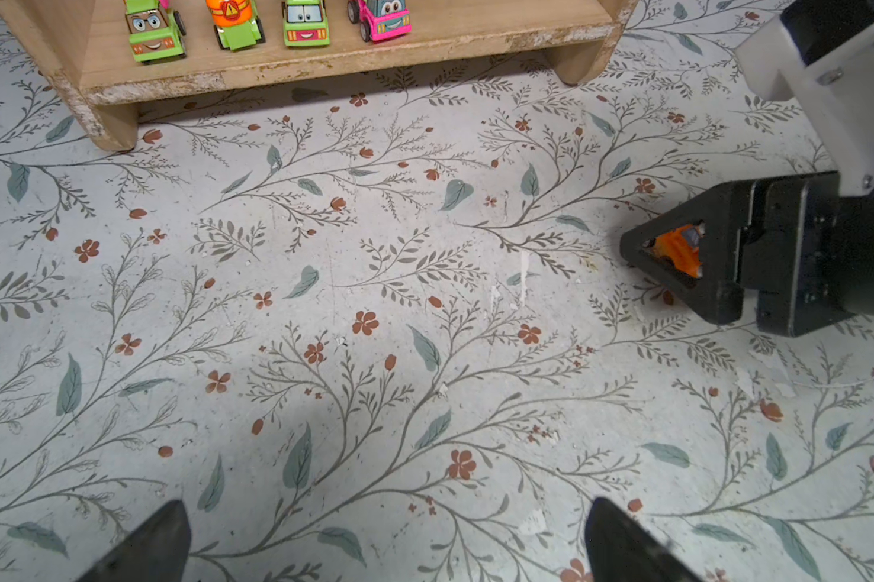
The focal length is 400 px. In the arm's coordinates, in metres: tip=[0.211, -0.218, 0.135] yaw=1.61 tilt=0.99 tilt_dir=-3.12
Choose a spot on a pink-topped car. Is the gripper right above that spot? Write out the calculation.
Pink-topped car: at (376, 9)
Spot straight below the gripper: (377, 534)
Offset right in the image ≈ -0.001 m
Offset up in the image ≈ 0.276 m
Image right, in the arm's axes = (cos(yaw), sin(yaw)) = (cos(1.61), sin(1.61)) = (-0.039, 0.999)
Image up, in the arm's axes = (-sin(yaw), cos(yaw)) = (-0.999, -0.039)
Move = offset right × image right + offset up × image up = -0.001 × (-0.039, 0.999) + 0.276 × (-0.999, -0.039) = (-0.276, -0.012) m
Target = tip + move = (0.211, -0.218) + (-0.276, -0.012) = (-0.065, -0.230) m
Length of the move = √((-0.276)² + (-0.012)²) = 0.276 m
Lined up (within 0.02 m)? 0.276 ≥ 0.02, so no
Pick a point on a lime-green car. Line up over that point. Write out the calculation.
Lime-green car: at (305, 12)
Spot straight below the gripper: (377, 534)
Offset right in the image ≈ -0.046 m
Offset up in the image ≈ 0.269 m
Image right, in the arm's axes = (cos(yaw), sin(yaw)) = (cos(1.61), sin(1.61)) = (-0.039, 0.999)
Image up, in the arm's axes = (-sin(yaw), cos(yaw)) = (-0.999, -0.039)
Move = offset right × image right + offset up × image up = -0.046 × (-0.039, 0.999) + 0.269 × (-0.999, -0.039) = (-0.267, -0.056) m
Target = tip + move = (0.211, -0.218) + (-0.267, -0.056) = (-0.056, -0.274) m
Length of the move = √((-0.267)² + (-0.056)²) = 0.273 m
Lined up already (within 0.02 m)? 0.273 ≥ 0.02, so no
